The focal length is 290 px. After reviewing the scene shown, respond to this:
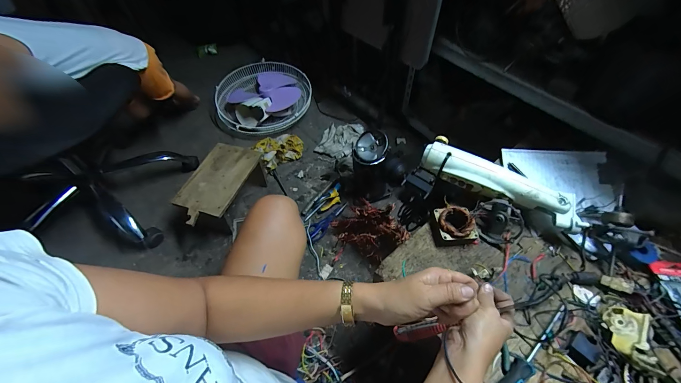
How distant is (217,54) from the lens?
1.62 m

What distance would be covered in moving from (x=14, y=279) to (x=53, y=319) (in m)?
0.04

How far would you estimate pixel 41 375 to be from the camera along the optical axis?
6.43 inches

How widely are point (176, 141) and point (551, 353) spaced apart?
4.619 ft

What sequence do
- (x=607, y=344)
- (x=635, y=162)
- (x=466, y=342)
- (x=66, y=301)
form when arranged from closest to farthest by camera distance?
(x=66, y=301) < (x=466, y=342) < (x=607, y=344) < (x=635, y=162)

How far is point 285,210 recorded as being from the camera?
1.992 feet

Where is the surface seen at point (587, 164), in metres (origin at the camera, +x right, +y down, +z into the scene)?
(0.557, -0.061, 0.646)

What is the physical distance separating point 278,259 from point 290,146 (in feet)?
2.23

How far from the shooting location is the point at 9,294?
6.94 inches

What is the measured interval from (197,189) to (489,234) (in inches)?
32.56

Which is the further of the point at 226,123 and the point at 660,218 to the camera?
the point at 226,123

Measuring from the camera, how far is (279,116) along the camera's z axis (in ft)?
4.22

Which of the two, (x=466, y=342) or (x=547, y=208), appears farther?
(x=547, y=208)

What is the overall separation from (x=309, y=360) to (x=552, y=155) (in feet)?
2.56

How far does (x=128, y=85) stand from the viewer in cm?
83.8

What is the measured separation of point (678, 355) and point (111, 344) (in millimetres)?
767

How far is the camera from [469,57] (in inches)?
35.78

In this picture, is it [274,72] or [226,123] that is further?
[274,72]

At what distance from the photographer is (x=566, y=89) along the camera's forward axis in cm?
74.3

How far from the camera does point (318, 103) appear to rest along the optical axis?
145.0 centimetres

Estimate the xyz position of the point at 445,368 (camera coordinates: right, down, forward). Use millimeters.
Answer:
(122, 204, 330)

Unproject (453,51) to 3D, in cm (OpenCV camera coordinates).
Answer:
(37.3, -46.1, 94.4)

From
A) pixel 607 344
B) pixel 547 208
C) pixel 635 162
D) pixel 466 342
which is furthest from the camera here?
pixel 635 162
